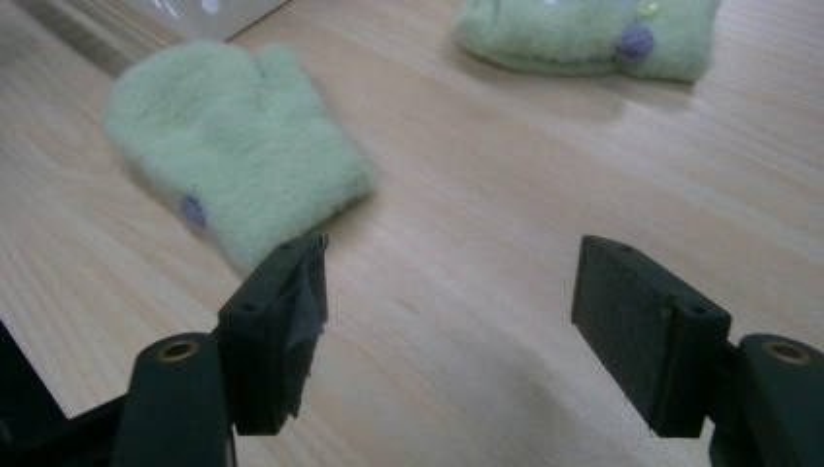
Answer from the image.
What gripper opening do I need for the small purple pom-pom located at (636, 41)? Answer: 0.6in
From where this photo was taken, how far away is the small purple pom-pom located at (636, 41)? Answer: 6.8in
